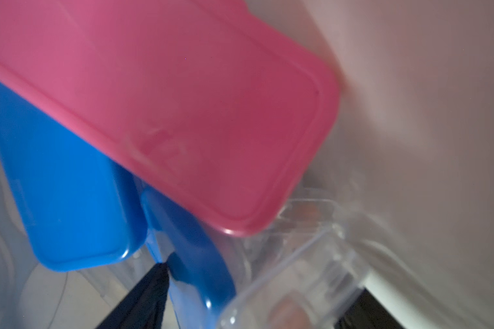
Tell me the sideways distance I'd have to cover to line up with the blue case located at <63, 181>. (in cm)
left 7.0 cm
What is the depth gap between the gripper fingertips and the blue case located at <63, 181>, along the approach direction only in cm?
0.9 cm
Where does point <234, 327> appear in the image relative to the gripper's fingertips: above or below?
below
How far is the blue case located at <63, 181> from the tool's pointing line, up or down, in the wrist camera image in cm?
up 4.1 cm
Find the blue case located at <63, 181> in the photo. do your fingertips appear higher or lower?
lower
